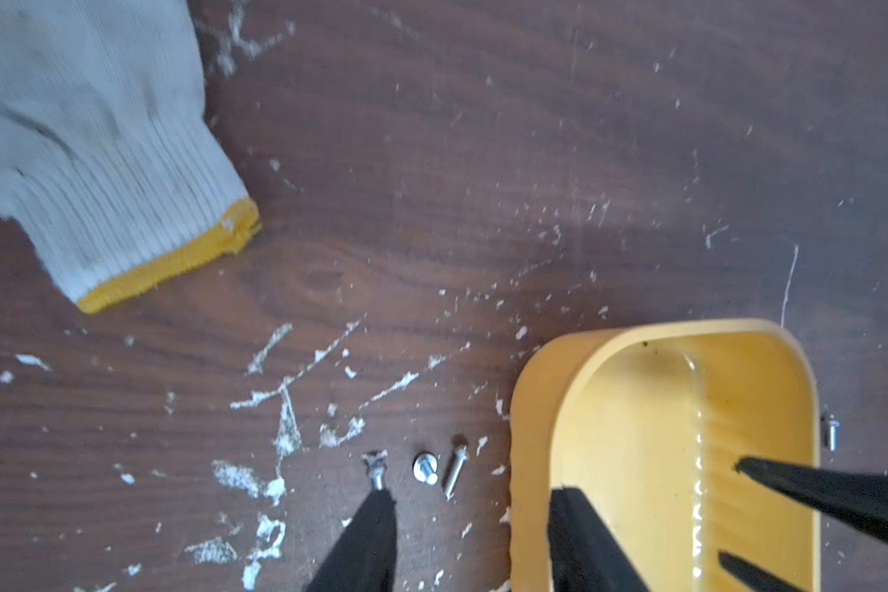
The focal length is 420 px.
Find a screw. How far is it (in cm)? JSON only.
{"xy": [460, 450], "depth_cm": 21.5}
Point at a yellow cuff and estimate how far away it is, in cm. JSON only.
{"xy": [228, 237], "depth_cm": 17.3}
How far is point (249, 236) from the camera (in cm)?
18.0
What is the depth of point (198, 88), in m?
0.168
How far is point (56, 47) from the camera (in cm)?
15.4
